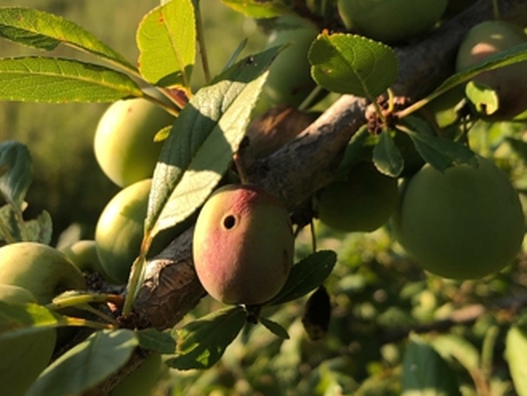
| est. distance the ripening red plum at column 242, row 246 to the shaded leaf at column 44, row 80 | 5.5 cm. |
| range to the small unripe fruit at column 460, row 220 | 24.9 cm. |
| camera-to-ripening red plum at column 242, row 246 distance | 20.9 cm. |
